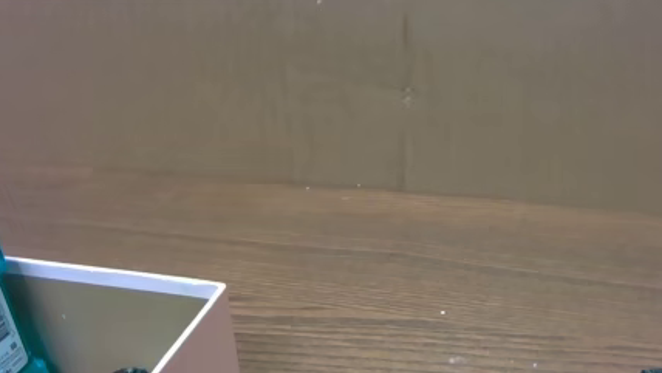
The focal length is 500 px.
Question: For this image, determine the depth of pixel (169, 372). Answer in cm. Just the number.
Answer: 22.6

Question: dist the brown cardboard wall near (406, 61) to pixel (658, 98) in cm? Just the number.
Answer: 27.3

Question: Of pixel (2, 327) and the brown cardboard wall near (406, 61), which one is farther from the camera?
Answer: brown cardboard wall near (406, 61)

